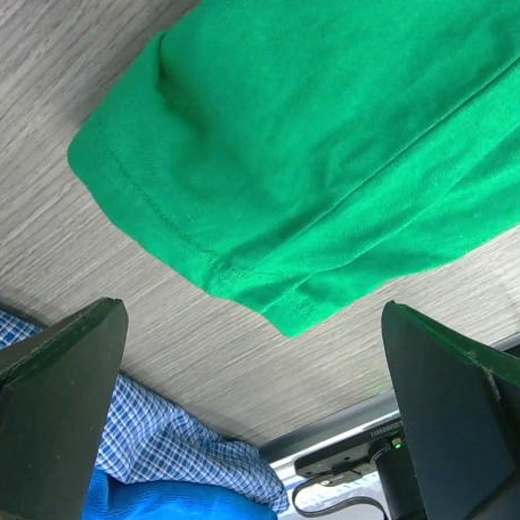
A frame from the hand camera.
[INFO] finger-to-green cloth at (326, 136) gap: 6 cm.
